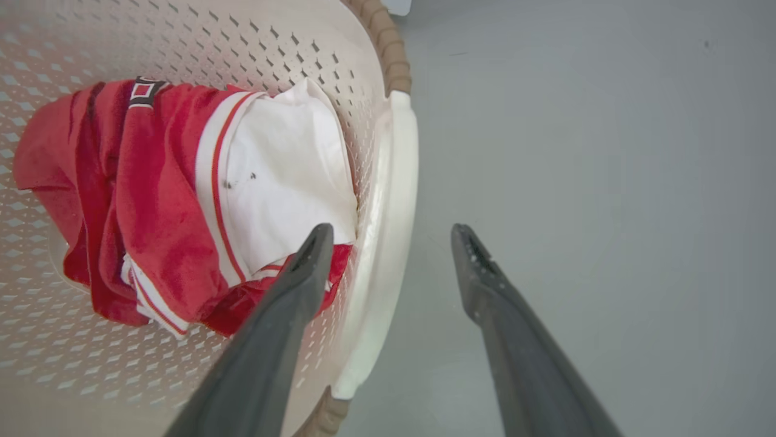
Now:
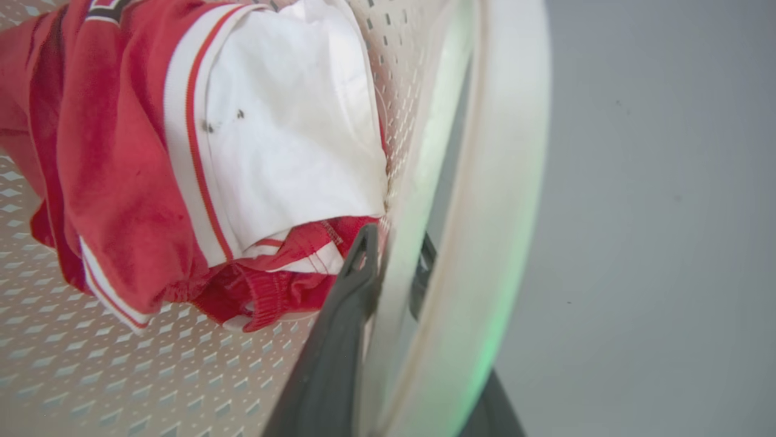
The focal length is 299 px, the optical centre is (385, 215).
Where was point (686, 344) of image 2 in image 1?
[622, 344]
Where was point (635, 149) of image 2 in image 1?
[550, 173]
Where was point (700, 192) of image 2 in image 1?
[613, 204]
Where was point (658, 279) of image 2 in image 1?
[586, 287]
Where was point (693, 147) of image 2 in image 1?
[601, 166]
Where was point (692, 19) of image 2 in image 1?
[585, 57]
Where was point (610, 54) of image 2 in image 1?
[518, 95]
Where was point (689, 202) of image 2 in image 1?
[604, 214]
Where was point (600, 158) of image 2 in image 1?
[520, 184]
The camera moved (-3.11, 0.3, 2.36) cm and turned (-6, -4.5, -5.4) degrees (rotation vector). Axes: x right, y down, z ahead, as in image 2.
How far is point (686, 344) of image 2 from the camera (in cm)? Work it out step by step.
In image 1: (622, 344)
Lens distortion: too large to triangulate
Depth: about 26.6 cm
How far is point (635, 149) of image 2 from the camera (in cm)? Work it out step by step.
In image 1: (550, 173)
Lens distortion: too large to triangulate
Depth: about 28.2 cm
